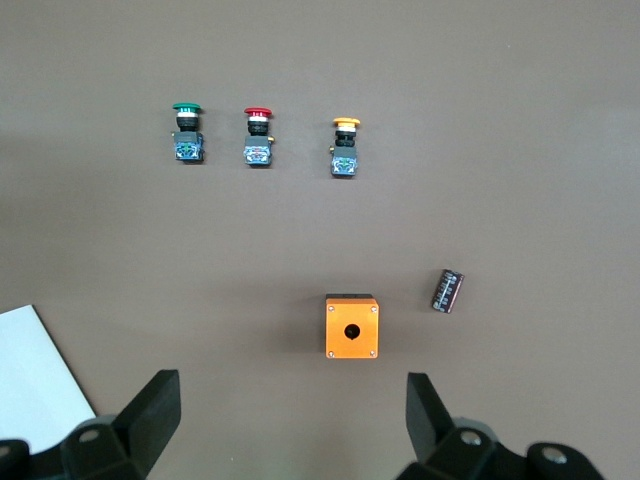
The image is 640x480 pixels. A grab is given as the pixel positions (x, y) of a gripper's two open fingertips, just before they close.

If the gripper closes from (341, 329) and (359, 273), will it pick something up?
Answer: No

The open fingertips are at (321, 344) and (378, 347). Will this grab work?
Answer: Yes

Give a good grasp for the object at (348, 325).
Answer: [[319, 324], [381, 324]]

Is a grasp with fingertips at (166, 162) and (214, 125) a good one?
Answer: Yes

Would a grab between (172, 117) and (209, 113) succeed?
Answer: Yes

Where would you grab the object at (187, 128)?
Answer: [[170, 134], [210, 133]]

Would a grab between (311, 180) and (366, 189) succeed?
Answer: No

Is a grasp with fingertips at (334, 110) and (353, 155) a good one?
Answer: No

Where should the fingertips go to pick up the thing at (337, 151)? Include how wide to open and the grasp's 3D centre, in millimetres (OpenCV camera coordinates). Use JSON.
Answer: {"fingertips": [[322, 146], [361, 149]], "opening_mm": 57, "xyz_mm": [28, -135, 563]}

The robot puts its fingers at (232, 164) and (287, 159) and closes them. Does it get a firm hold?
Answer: Yes

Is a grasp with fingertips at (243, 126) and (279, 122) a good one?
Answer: Yes

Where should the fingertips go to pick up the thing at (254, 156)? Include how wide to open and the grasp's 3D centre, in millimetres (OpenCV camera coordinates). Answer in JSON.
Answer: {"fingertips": [[240, 137], [281, 138]], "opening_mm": 59, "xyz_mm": [-89, -150, 559]}

